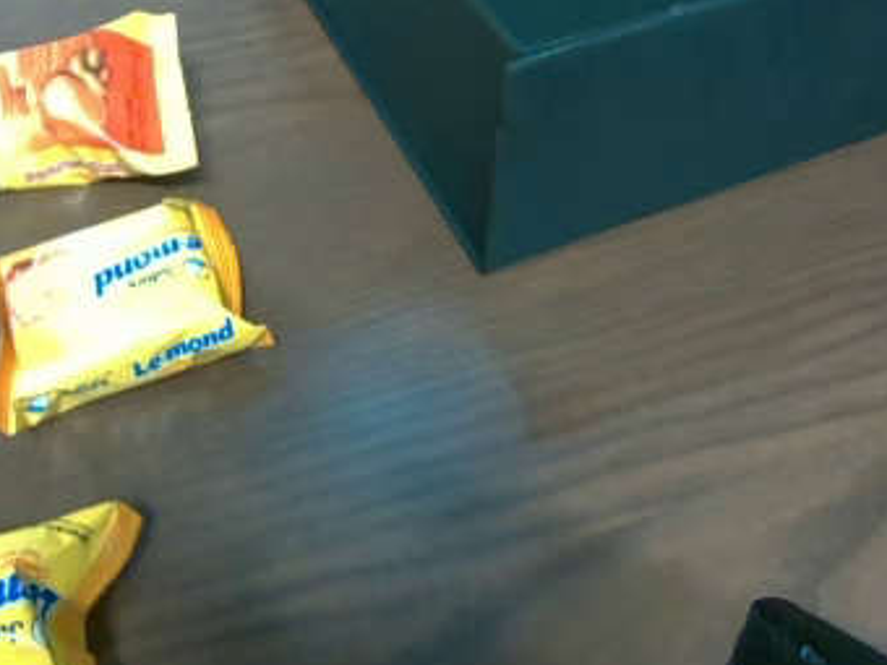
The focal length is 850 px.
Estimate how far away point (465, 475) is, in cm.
22.3
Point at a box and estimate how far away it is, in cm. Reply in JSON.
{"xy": [627, 35], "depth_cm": 20.3}
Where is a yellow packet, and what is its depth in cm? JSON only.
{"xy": [58, 113], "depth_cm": 28.0}
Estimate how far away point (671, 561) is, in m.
0.20
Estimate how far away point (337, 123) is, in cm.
30.8
